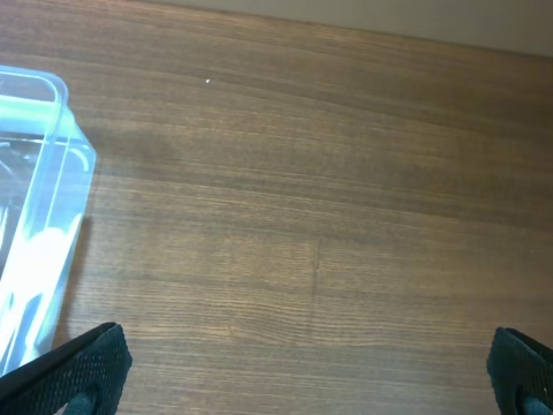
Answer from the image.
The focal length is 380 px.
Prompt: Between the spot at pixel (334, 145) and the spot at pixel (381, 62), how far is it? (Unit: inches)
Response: 5.6 inches

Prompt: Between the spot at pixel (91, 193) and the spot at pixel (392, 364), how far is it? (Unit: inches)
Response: 13.2 inches

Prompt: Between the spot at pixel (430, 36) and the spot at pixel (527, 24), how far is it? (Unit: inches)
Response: 4.7 inches

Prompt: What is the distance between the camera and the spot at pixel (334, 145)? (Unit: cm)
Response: 42.1 centimeters

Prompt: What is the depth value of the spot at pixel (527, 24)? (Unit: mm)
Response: 449 millimeters

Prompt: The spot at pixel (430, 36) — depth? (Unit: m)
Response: 0.484 meters

